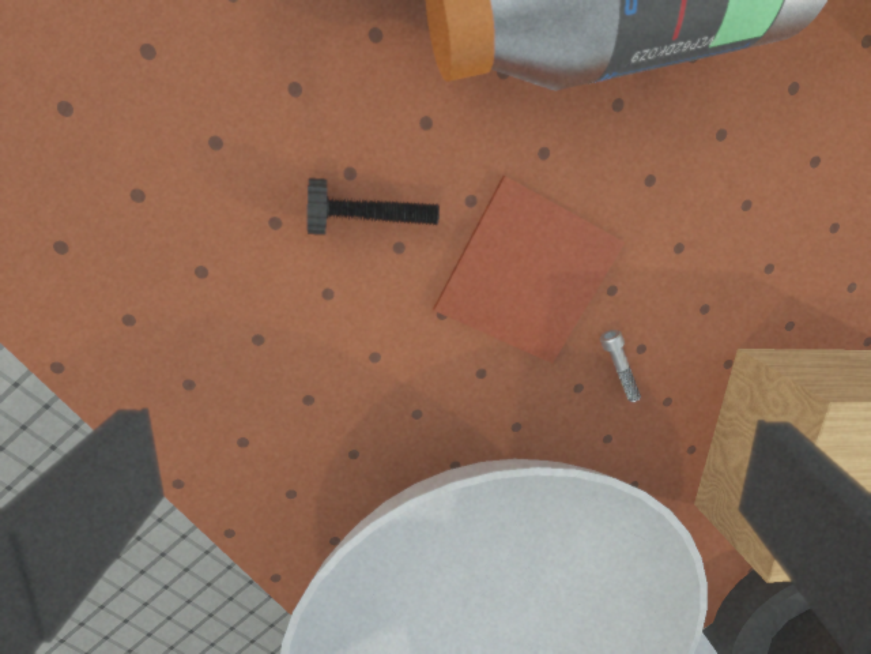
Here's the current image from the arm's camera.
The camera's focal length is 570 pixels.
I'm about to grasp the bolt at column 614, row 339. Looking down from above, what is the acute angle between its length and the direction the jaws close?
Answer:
64°
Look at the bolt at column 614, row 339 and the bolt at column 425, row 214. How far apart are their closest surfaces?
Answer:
8.8cm
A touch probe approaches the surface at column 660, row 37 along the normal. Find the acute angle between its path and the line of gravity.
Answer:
40°
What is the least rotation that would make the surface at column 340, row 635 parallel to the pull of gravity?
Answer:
42°
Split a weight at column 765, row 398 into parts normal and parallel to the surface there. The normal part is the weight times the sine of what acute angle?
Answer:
0°
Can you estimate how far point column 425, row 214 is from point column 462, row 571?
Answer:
17.3cm
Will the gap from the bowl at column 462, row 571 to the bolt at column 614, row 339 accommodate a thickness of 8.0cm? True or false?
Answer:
False
